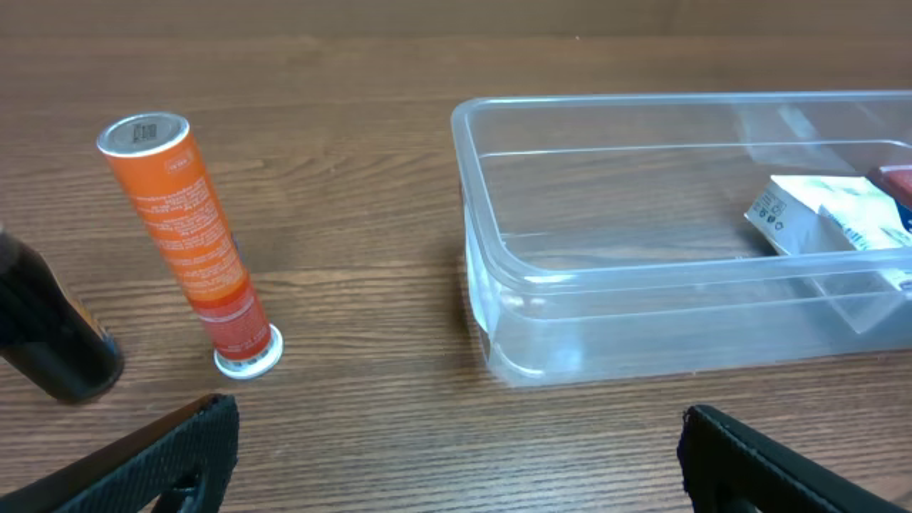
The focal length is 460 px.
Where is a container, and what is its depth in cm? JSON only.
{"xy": [631, 284], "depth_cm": 18.0}
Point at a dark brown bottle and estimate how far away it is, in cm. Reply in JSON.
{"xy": [59, 346], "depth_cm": 20.1}
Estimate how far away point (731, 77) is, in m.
0.520
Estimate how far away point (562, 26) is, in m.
0.574
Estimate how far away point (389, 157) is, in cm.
37.7
